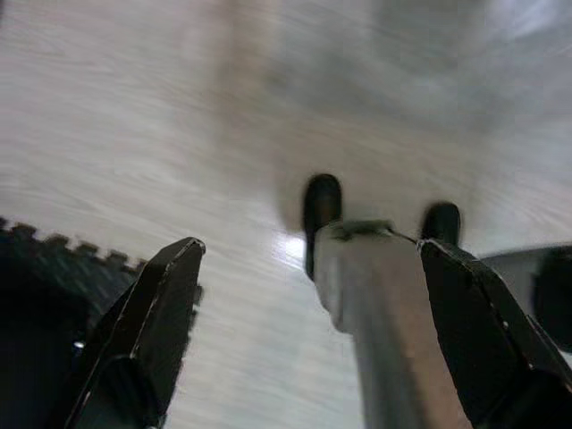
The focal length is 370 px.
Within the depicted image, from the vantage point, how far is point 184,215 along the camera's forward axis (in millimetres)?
608

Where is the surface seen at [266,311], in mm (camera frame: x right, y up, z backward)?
(-39, -173, -633)

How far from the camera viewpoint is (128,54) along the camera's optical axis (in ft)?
1.846

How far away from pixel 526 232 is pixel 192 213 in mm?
557

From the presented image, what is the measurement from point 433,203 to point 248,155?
312 mm

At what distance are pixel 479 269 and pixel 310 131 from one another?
1.693 ft

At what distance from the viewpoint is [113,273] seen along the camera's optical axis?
23.16 inches

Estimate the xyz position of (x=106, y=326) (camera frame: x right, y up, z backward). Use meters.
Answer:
(-0.036, -0.023, -0.071)

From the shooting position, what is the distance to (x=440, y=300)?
0.326 ft

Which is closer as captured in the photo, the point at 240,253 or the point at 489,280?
the point at 489,280

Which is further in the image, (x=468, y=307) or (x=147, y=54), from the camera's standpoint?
(x=147, y=54)

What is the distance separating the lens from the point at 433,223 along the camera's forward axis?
0.580 meters

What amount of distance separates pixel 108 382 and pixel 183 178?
1.829ft

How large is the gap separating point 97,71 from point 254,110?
0.255m

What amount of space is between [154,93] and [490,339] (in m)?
0.598

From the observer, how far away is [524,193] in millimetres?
590

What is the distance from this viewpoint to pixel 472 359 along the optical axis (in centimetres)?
8.0

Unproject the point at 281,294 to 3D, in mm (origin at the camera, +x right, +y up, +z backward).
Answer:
(-14, -142, -627)

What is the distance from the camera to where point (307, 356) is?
635 millimetres

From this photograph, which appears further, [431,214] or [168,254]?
[431,214]

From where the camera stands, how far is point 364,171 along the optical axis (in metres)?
0.588
